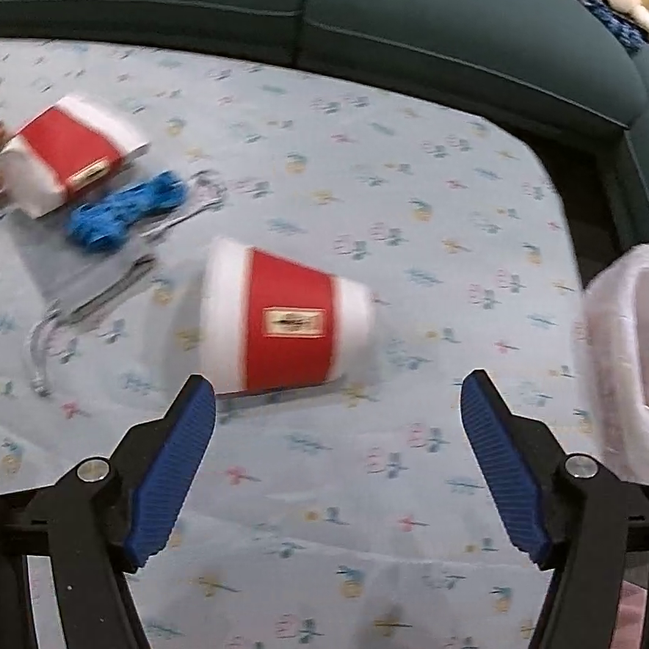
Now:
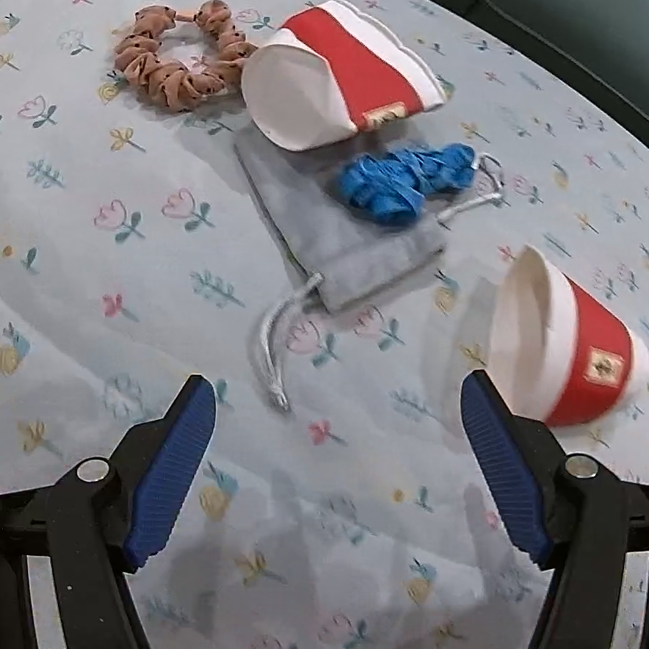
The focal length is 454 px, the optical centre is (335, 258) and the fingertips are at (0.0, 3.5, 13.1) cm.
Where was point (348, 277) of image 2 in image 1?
[75, 296]
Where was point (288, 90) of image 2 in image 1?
[21, 178]
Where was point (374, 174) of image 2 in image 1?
[82, 218]
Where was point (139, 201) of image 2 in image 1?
out of view
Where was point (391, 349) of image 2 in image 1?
[118, 342]
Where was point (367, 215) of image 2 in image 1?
[88, 248]
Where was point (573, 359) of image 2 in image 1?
[245, 322]
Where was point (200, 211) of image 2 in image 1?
out of view
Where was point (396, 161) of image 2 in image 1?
[106, 203]
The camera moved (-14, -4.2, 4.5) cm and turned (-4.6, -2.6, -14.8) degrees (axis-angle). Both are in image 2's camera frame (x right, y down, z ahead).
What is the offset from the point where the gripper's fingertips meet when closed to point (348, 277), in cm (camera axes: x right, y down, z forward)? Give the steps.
Same point in image 1: (75, 296)
Lens distortion: too large to triangulate
Depth ≈ 18.7 cm
Right of the camera = (x − centre x) × depth ÷ focal length = (348 − 335) × 18.7 ÷ 454 = 0.5 cm
Down from the camera = (y − centre y) × depth ÷ focal length = (277 − 258) × 18.7 ÷ 454 = 0.8 cm
From the fingertips = (right, down, depth) − fingertips = (0.5, 0.8, 18.7) − (0.0, 3.5, 13.1) = (0.5, -2.7, 5.6) cm
Would the fingertips close on that exact spot? no
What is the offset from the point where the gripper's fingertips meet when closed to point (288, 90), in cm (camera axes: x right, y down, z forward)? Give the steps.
Same point in image 1: (21, 178)
Lens distortion: too large to triangulate
Depth ≈ 17.8 cm
Right of the camera ≈ -1.9 cm
Down from the camera ≈ -7.0 cm
From the fingertips = (right, down, depth) − fingertips = (-1.9, -7.0, 17.8) − (0.0, 3.5, 13.1) = (-1.9, -10.5, 4.7) cm
Would the fingertips close on that exact spot? no
